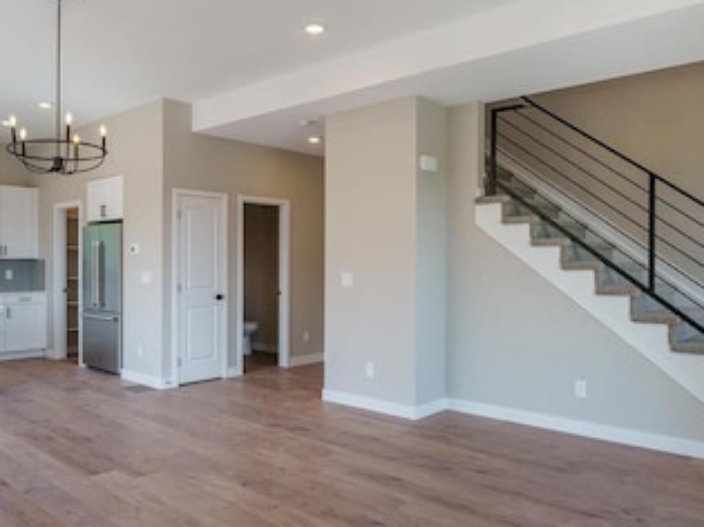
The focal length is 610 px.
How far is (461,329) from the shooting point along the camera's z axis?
5522mm

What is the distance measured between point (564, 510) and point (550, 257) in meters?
2.22

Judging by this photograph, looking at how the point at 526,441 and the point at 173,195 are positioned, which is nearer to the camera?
the point at 526,441

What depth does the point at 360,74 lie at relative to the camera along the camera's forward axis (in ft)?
16.6

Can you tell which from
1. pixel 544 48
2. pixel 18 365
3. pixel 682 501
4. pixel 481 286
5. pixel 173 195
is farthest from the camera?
pixel 18 365

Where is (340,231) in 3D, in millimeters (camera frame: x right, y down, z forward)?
(-123, -298, 5763)

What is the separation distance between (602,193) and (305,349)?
13.4ft

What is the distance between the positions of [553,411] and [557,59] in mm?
2690

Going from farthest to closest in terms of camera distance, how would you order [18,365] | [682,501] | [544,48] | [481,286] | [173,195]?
[18,365] > [173,195] > [481,286] > [544,48] > [682,501]

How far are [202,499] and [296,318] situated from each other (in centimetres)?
461

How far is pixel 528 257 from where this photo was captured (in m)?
5.14

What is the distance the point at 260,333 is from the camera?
30.0 ft

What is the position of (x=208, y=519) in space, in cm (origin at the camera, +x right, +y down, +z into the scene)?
(-74, 132, 308)

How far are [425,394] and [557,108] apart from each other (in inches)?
126

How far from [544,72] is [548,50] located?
1.66 feet

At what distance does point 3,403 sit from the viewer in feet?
18.1

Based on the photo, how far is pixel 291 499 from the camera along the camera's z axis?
11.1ft

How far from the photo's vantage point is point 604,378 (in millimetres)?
4764

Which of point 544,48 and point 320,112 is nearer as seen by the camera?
point 544,48

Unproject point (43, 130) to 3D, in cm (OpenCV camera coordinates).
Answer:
(-392, -168, 758)

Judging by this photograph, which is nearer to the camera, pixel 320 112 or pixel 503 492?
pixel 503 492

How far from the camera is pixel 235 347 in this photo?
7.14 metres

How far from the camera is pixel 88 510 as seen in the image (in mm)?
3155
